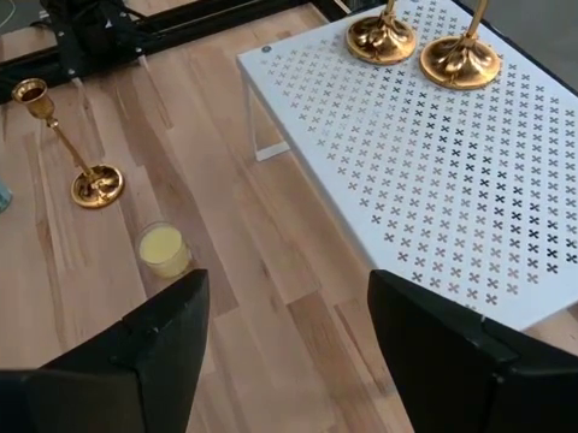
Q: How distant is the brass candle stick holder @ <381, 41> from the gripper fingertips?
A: 12.7 inches
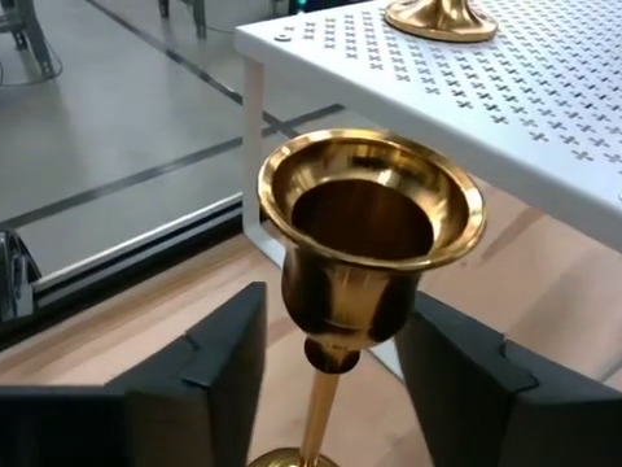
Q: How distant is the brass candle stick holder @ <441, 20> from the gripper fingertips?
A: 8.8 inches
